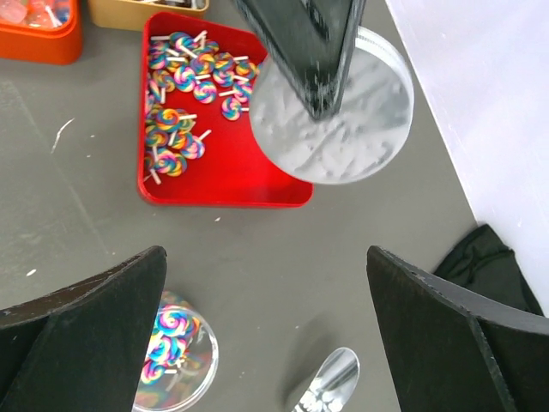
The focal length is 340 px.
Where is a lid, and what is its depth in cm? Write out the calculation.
Location: (340, 149)
Opposite edges: (257, 140), (412, 85)
Size in the image = √((412 − 257)² + (140 − 85)²) = 164 px
Physical size ≈ 8.3 cm
Distance = focal length × physical size / size in the image = 340 × 8.3 / 164 = 17.2 cm
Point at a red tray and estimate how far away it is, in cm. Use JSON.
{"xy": [233, 175], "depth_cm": 39.9}
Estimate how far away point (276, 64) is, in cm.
15.0
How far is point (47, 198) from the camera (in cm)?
32.3
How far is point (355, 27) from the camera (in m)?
0.14
